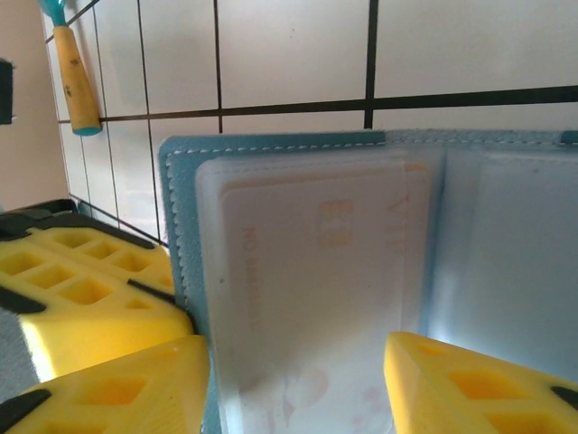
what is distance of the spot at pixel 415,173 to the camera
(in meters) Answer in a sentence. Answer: From where the picture was taken, the spot at pixel 415,173 is about 0.101 m away.
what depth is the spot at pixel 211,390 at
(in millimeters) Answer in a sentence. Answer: The spot at pixel 211,390 sits 98 mm from the camera.
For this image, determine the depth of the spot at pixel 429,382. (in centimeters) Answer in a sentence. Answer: Relative to the camera, the spot at pixel 429,382 sits at a depth of 6.5 cm.
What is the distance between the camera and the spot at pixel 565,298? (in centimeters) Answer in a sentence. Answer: From the viewpoint of this photo, the spot at pixel 565,298 is 8.5 cm away.
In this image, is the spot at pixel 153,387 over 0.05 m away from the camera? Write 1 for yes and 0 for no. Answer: 1
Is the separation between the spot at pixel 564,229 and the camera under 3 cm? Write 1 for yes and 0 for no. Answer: 0
